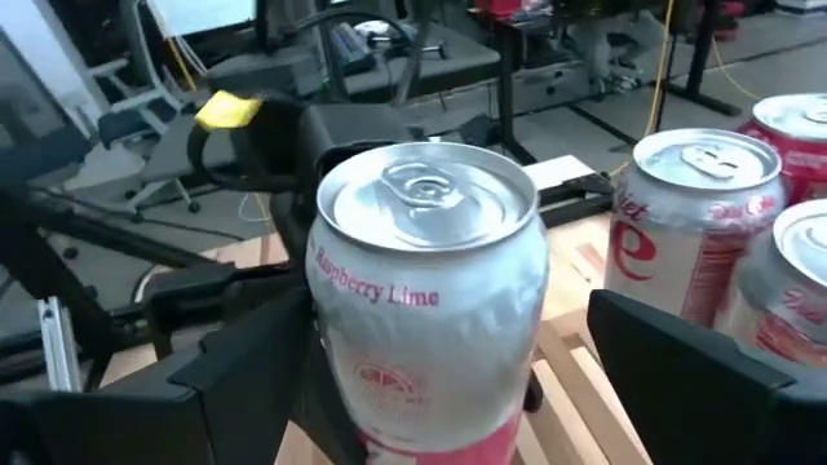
Suppose the lens is sharp at the distance of the red can at 788,123. Is the silver Diet Coke can at 773,317 blurry from being behind the focus or in front of the focus? Answer in JSON. Answer: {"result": "in front of the focus"}
A caption banner slides in from one edge of the photo. From which edge, bottom or top, must it come to cover the red can at 788,123 before the silver Diet Coke can at 773,317? Answer in JSON. Answer: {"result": "top"}
